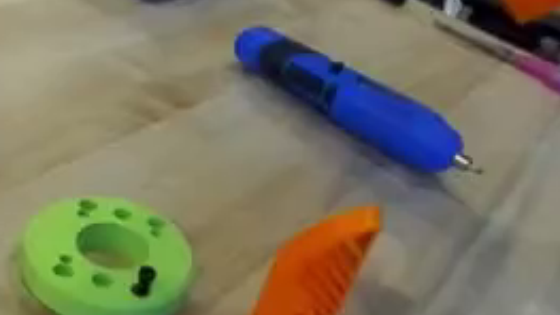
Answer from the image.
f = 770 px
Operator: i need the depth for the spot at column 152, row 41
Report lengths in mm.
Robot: 664 mm
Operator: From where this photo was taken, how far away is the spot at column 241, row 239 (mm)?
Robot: 468 mm
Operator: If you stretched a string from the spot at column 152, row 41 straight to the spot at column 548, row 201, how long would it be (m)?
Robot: 0.353 m
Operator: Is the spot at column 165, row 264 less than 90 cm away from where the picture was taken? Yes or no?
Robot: yes
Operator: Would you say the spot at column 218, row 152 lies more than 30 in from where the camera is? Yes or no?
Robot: no
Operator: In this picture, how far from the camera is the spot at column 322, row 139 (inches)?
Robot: 24.1 in
